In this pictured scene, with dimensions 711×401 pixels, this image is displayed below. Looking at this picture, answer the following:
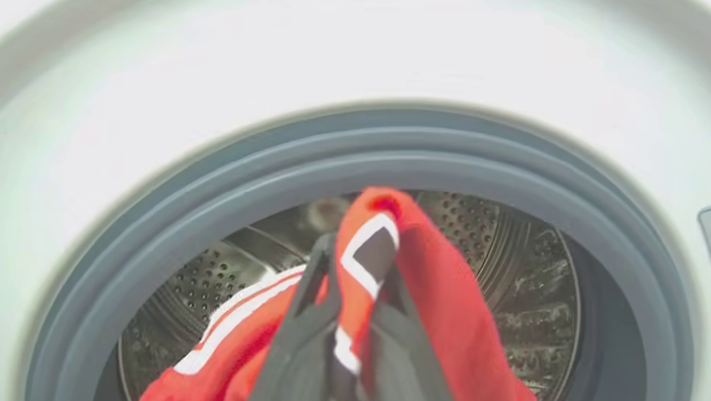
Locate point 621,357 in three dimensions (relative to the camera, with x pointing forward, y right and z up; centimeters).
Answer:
(25.7, 15.3, -9.0)

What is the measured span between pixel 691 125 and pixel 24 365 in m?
0.308

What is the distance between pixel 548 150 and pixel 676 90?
0.057m

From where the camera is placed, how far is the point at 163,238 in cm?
18.5

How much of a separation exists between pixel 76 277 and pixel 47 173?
0.044 meters

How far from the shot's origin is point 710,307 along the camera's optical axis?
8.83 inches

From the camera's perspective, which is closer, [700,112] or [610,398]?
[700,112]

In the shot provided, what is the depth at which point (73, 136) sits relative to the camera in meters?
0.172

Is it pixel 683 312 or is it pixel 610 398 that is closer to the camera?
pixel 683 312

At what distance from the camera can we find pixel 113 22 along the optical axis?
158 millimetres

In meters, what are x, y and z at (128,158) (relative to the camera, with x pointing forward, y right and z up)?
(0.176, -0.086, 0.016)

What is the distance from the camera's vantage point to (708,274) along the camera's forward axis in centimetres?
21.8

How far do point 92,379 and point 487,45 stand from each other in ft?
0.717

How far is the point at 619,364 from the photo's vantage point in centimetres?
26.1

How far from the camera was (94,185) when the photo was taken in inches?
7.01

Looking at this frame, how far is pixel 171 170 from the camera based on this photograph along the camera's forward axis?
0.179 meters

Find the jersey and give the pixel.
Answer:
[457,315]

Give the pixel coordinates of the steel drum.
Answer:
(513, 285)

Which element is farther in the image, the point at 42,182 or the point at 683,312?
the point at 683,312
